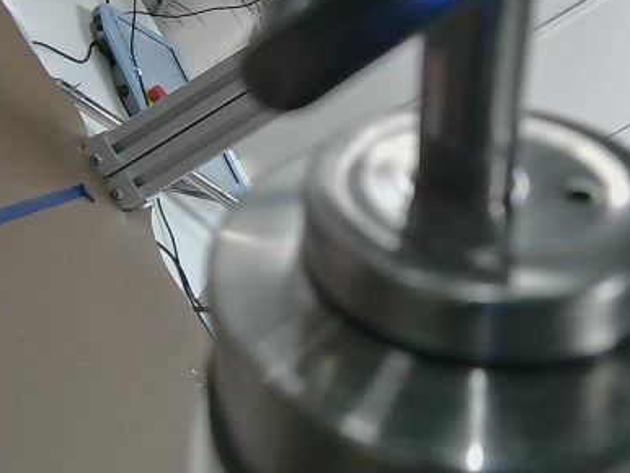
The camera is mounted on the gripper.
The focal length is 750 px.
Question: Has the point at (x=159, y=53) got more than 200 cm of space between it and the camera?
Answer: no

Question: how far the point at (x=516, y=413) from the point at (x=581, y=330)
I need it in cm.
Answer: 1.5

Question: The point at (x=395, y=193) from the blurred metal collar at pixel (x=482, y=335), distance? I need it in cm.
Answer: 2.8

